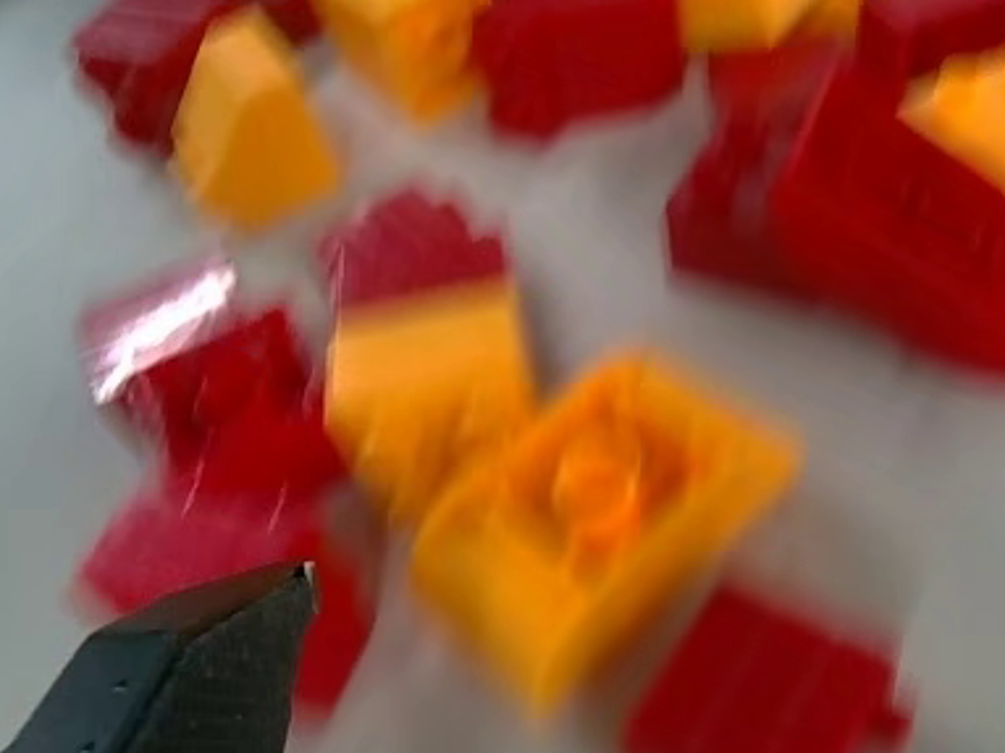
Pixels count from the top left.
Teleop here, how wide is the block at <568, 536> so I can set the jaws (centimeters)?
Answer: 3.3
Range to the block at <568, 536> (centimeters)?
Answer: 14.4
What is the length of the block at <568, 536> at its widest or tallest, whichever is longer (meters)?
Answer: 0.051
